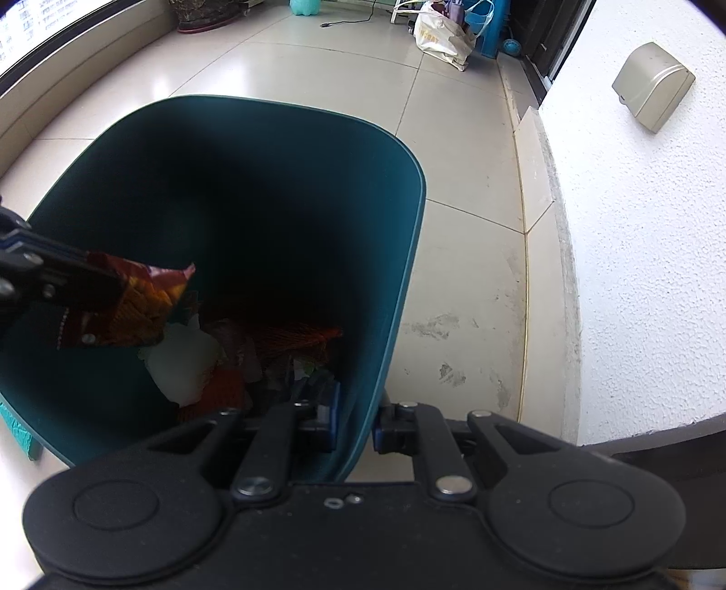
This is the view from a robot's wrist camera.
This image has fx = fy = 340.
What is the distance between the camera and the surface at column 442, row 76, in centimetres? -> Approx. 80.7 centimetres.
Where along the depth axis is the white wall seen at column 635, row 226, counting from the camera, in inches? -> Approx. 10.9 inches.
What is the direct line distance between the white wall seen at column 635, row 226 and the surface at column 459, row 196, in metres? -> Approx. 0.338 metres.
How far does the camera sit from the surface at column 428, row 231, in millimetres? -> Approx. 518 millimetres.
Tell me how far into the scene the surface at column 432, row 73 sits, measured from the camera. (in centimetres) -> Approx. 80.8 centimetres.
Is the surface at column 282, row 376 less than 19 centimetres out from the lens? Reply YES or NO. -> NO.
